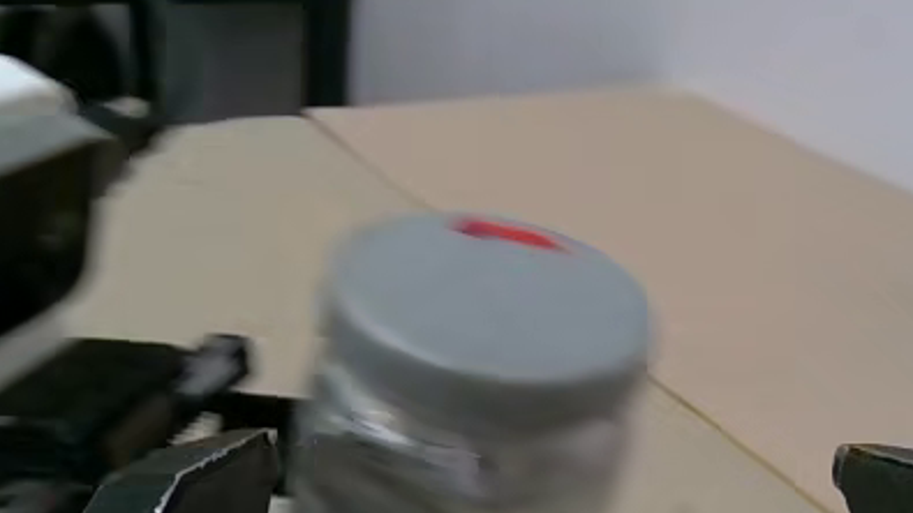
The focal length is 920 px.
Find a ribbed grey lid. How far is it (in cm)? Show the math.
Location: (486, 322)
Edges: (327, 322), (648, 322)
Apparent size = 648 - 327 = 321 px
Physical size: about 4.7 cm
Depth = focal length * physical size / apparent size = 920 * 4.7 / 321 = 13.5 cm
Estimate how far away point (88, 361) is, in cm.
19.0
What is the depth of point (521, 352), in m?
0.13
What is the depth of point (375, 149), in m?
0.67
